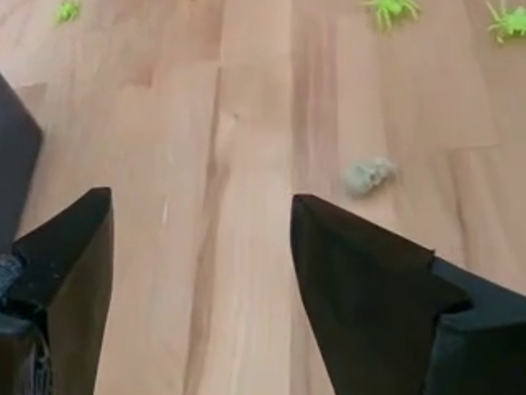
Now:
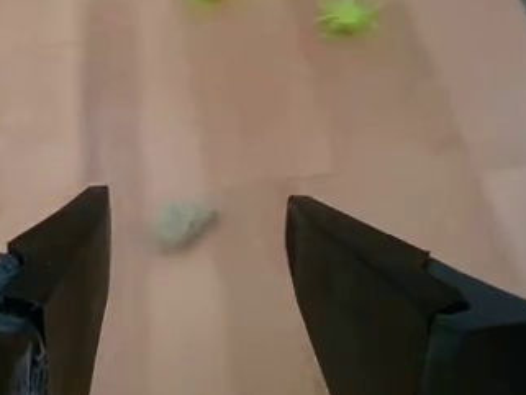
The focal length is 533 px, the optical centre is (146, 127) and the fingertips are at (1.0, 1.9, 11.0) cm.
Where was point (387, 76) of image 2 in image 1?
out of view
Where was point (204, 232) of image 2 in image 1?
[383, 186]
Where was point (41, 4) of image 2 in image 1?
[263, 30]
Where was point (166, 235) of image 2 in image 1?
[354, 186]
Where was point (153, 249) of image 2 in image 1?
[344, 196]
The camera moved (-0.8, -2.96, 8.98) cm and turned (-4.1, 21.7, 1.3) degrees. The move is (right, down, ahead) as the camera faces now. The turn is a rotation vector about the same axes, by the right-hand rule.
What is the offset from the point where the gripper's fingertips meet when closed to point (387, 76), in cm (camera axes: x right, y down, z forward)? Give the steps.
Match in image 1: out of view, so can't triangulate
Estimated depth ≈ 20.6 cm
Right of the camera = (x − centre x) × depth / focal length = (387 − 146) × 20.6 / 533 = 9.3 cm
Down from the camera = (y − centre y) × depth / focal length = (76 − 127) × 20.6 / 533 = -2.0 cm
From the fingertips = (right, down, depth) − fingertips = (9.3, -2.0, 20.6) − (1.0, 1.9, 11.0) = (8.3, -3.9, 9.6) cm
Between the fingers? no
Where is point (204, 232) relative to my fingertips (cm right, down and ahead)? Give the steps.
Match in image 1: (383, 186)
Lens distortion: small
Corrected for the turn = (383, 186) rotated by (4.1, -21.7, -1.3) degrees = (167, 141)
Disparity in y = 141 − 232 = -91 px
Pixels from centre = 141 − 127 = 14 px
Depth = (focal length × move down − pixels from centre × move ahead) / disparity = (533 × (-2.96) − 14 × 8.98) / (-91) = (-1577.68 − 125.72) / (-91) = -1703.4 / (-91) = 18.7 cm
Right of the camera = (x − centre x) × depth / focal length = (204 − 146) × 18.7 / 533 = 2.0 cm
Down from the camera = (y − centre y) × depth / focal length = (232 − 127) × 18.7 / 533 = 3.7 cm
From the fingertips = (right, down, depth) − fingertips = (2.0, 3.7, 18.7) − (1.0, 1.9, 11.0) = (1.0, 1.8, 7.7) cm
Between the fingers? no
